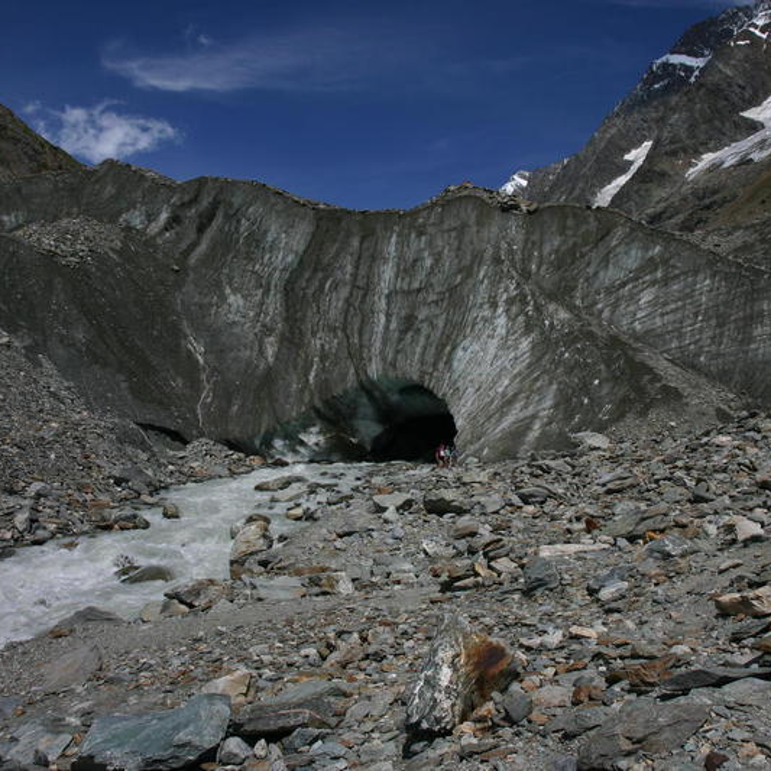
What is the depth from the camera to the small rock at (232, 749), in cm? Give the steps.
Opposite edges: (216, 751), (252, 751)
True span across the view ≈ 33.7 cm
Span in pixels = 252 - 216 = 36 px
Focal length ≈ 770 px
Distance = focal length × true span / span in pixels = 770 × 33.7 / 36 = 720.8 cm
